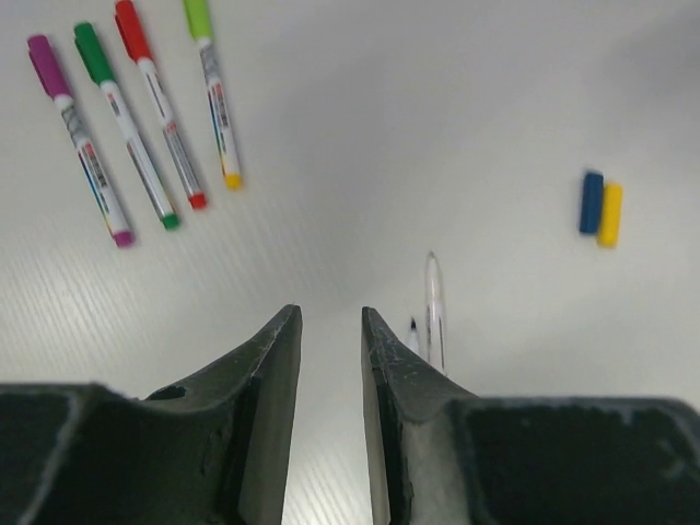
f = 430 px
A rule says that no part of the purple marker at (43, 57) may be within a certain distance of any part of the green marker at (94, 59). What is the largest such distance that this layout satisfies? 13 mm
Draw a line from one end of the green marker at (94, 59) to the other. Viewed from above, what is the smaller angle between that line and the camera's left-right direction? 64 deg
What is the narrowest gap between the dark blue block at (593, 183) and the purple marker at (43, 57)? 282 mm
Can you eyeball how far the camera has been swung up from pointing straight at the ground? 9 deg
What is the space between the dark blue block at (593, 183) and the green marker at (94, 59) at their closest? 256 mm
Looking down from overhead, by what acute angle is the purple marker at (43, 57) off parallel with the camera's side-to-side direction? 65 deg
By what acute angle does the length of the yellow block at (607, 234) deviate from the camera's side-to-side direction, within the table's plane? 82 deg
